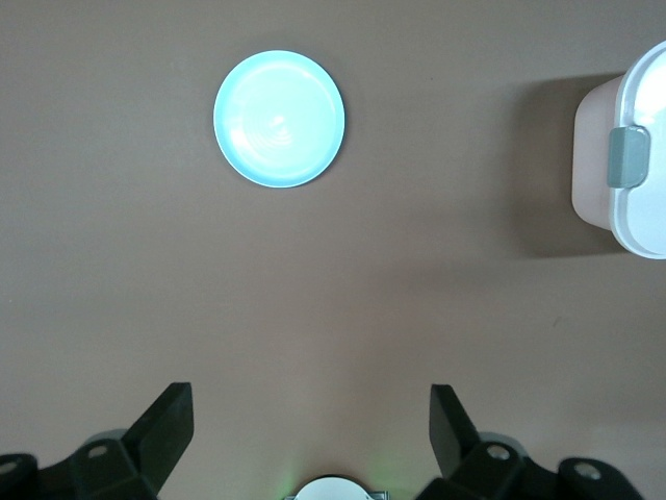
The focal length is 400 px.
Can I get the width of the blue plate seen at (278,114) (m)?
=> 0.184 m
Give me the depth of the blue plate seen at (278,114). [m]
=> 0.574 m
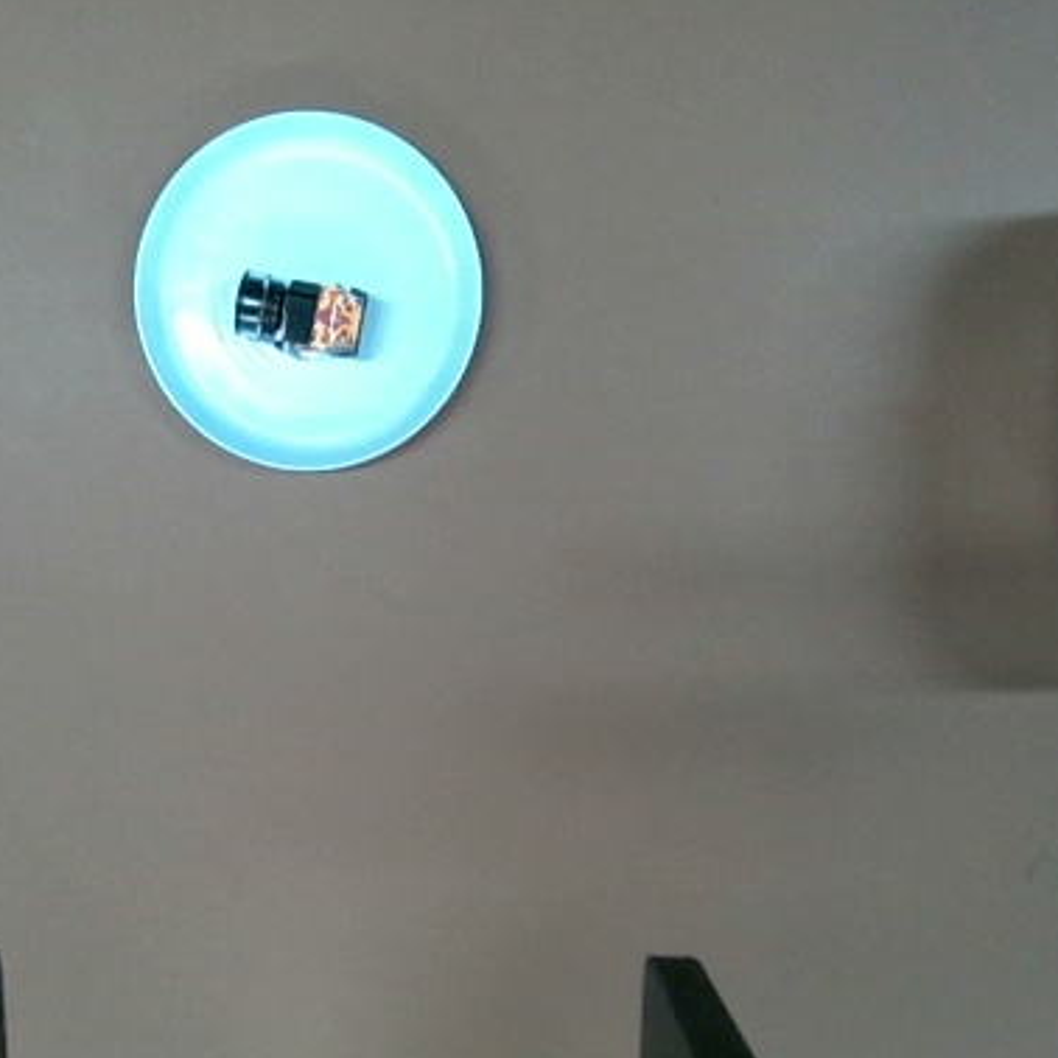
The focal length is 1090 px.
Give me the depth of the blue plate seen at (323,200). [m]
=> 0.575 m
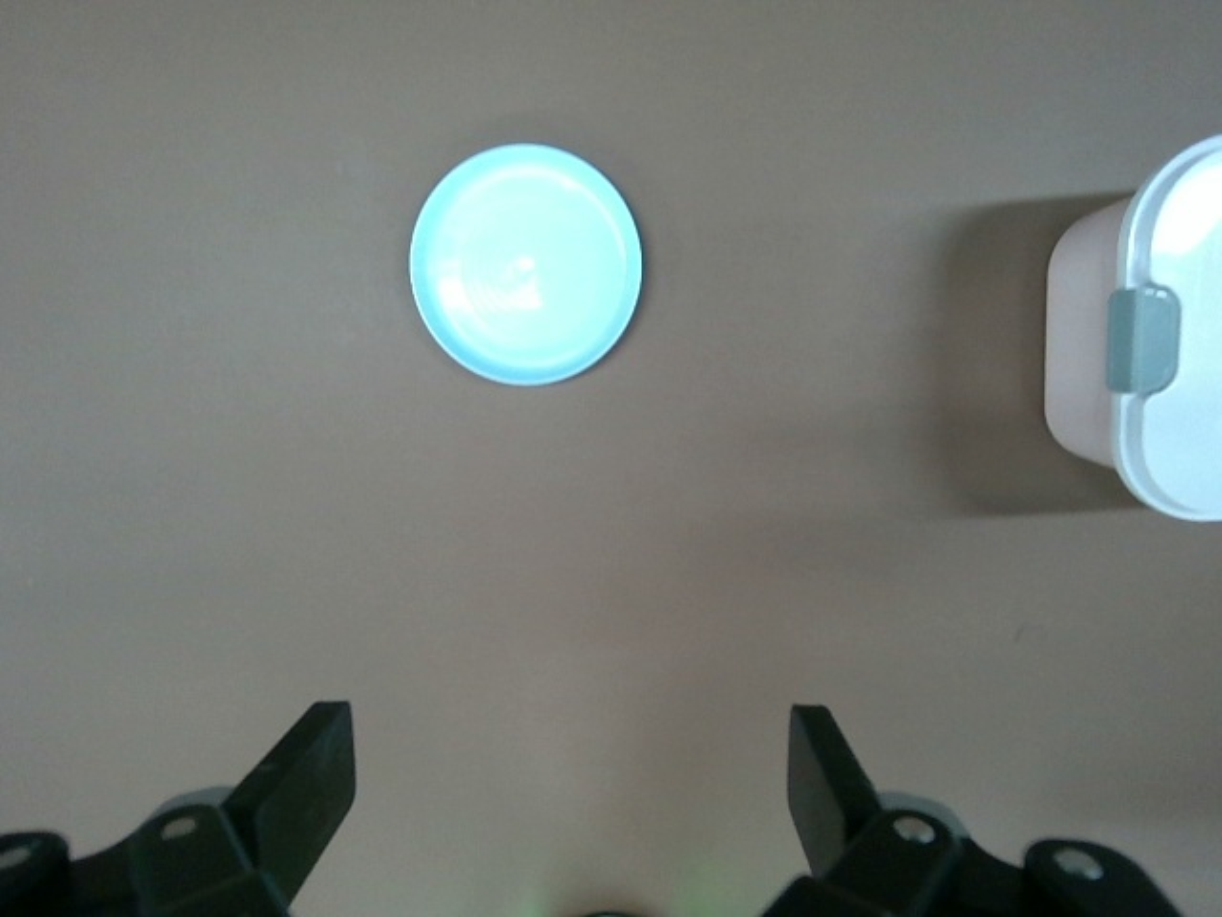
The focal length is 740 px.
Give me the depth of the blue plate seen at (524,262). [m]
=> 0.597 m
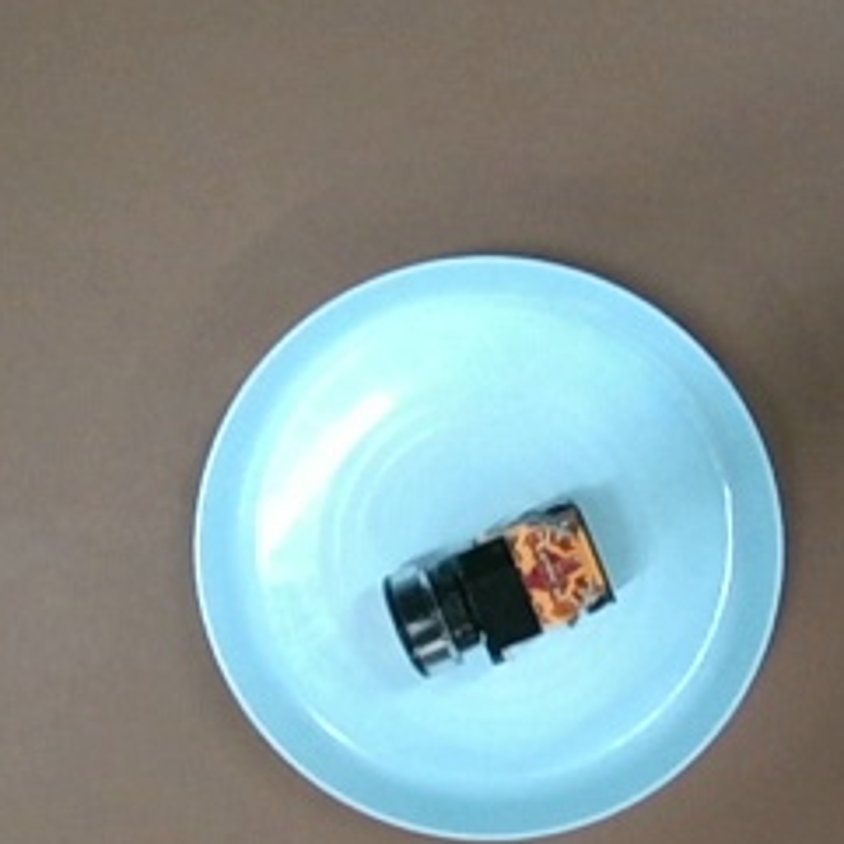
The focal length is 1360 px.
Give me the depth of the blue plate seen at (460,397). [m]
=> 0.428 m
